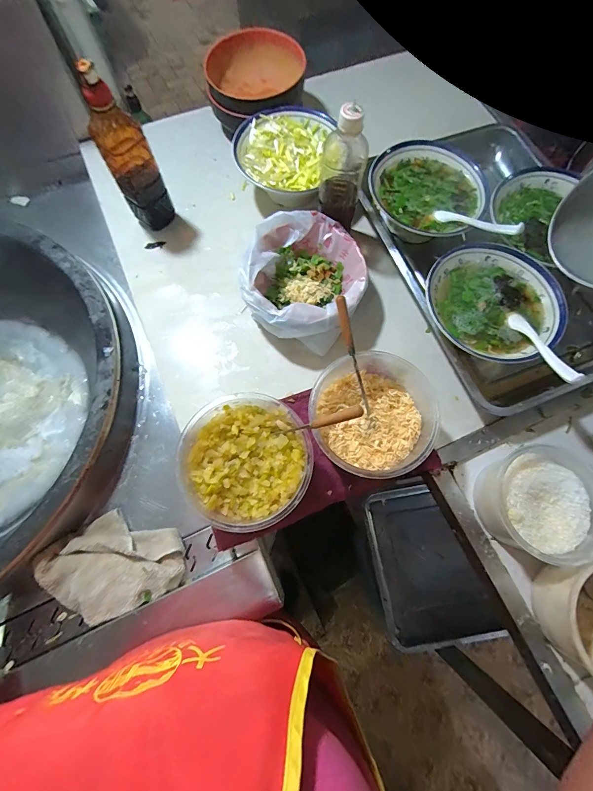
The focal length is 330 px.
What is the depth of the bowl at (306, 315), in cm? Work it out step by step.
Edges: (336, 222), (268, 333)
True span ≈ 20.3 cm
Apparent span = √((336 - 268)² + (333 - 222)²) = 130 px
Distance = focal length · true span / apparent span = 330 · 20.3 / 130 = 51.5 cm
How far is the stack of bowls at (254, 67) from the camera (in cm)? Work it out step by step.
Edges: (203, 72), (305, 72)
True span ≈ 19.1 cm
Apparent span = 305 - 203 = 102 px
Distance = focal length · true span / apparent span = 330 · 19.1 / 102 = 61.8 cm
